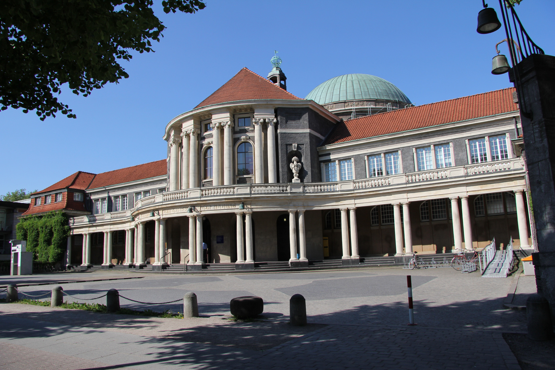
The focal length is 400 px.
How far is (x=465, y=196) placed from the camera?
27484 mm

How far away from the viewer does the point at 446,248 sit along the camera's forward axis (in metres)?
31.3

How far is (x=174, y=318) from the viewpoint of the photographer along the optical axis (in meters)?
11.0

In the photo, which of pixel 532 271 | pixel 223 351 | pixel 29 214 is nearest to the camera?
pixel 223 351

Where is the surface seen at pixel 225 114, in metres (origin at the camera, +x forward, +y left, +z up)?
(34.66, 4.46, 6.05)

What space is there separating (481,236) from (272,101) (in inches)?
768

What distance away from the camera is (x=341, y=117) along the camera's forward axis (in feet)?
167

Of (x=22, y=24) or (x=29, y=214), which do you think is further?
(x=29, y=214)

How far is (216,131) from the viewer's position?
114ft

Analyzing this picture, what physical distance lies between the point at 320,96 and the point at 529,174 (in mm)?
46875

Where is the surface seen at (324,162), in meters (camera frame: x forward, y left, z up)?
(36.44, -4.26, 2.03)

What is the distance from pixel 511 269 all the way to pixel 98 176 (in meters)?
54.2

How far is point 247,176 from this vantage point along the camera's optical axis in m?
34.6

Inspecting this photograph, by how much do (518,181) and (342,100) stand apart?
2839 centimetres

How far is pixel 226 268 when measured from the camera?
2984cm

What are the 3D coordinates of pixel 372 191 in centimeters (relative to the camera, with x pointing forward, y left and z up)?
(3045, -718, -50)

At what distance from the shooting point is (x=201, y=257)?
101 ft

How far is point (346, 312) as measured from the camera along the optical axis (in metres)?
10.9

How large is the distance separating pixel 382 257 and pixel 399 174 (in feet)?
20.7

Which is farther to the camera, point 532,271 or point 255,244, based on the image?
point 255,244

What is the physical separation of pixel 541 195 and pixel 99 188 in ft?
177

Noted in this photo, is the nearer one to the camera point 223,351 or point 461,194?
point 223,351

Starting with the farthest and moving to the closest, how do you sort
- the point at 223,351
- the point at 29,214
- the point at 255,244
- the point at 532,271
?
the point at 29,214
the point at 255,244
the point at 532,271
the point at 223,351
